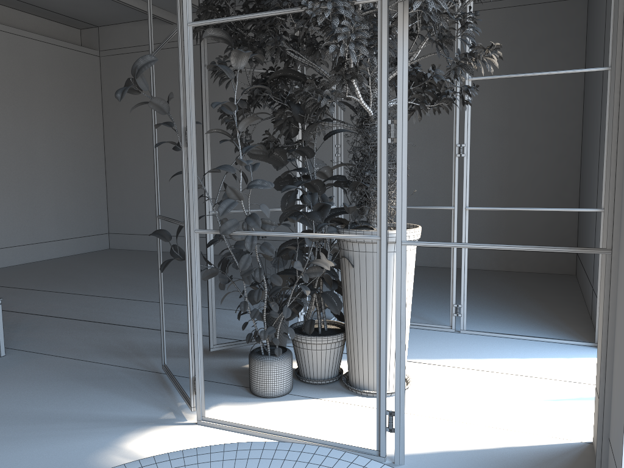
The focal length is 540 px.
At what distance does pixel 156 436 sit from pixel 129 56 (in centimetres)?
887

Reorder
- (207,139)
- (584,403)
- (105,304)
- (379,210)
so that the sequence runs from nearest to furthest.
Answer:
(379,210) → (584,403) → (207,139) → (105,304)

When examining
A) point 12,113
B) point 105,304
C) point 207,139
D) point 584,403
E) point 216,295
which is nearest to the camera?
point 584,403

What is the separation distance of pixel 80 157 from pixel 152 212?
1.66 meters

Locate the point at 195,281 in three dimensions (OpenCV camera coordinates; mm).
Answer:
(-656, 267, 3054)

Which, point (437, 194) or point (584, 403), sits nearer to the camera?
point (584, 403)

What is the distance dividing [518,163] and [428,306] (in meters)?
3.09

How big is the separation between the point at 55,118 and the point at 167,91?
79.5 inches

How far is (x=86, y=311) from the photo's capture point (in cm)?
585

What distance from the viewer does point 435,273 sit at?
308 inches

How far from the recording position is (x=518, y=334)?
4.84m

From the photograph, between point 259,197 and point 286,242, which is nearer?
point 286,242

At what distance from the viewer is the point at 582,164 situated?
7113 mm

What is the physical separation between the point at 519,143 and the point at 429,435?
19.0 ft

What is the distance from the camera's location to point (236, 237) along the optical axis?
3.06m

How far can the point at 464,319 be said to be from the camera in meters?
4.91

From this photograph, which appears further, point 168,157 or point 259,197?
point 168,157

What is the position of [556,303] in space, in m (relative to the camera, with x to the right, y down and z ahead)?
(2.70, 0.77, 5.97)

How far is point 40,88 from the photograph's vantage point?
9.28 m

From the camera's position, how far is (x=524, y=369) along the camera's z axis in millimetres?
3983

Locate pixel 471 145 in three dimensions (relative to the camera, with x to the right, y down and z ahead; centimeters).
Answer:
(237, -131, 799)

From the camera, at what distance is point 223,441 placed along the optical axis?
2.95 metres

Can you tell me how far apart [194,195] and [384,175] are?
1092 millimetres
